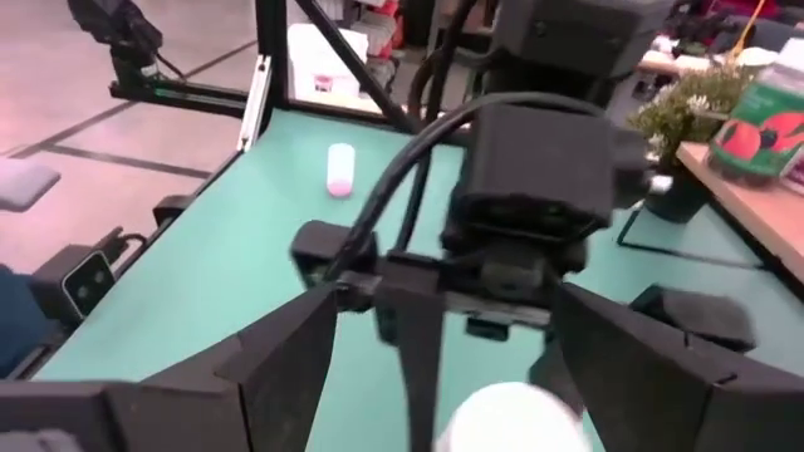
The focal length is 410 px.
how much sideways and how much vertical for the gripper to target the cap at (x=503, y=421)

Jog 1.2 cm to the right and 1.8 cm down.

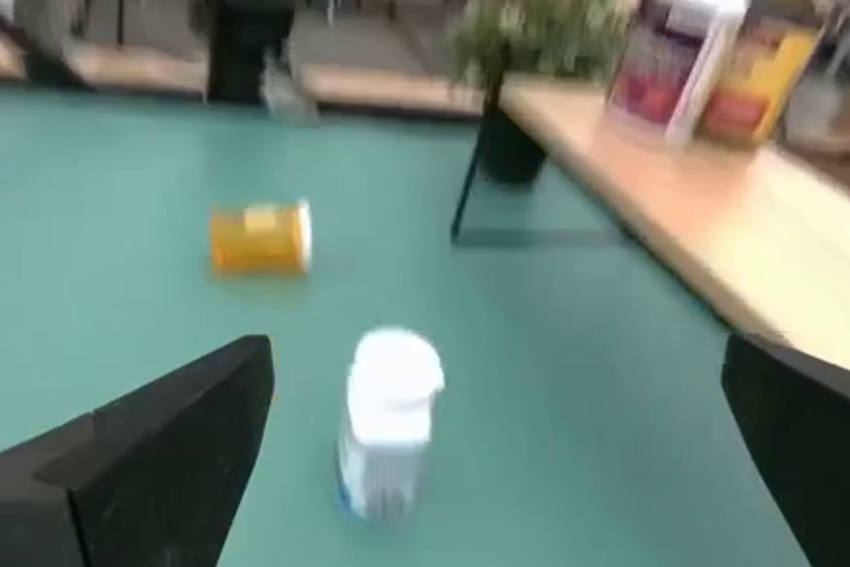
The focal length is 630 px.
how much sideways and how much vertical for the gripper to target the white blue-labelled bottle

Jog 3.1 cm to the left and 11.3 cm down.

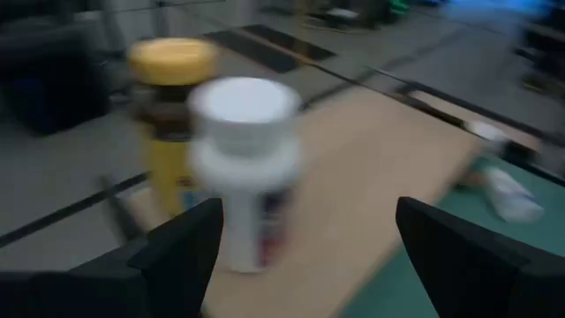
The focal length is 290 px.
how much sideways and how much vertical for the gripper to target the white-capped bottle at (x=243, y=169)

Jog 3.2 cm to the left and 0.0 cm up.

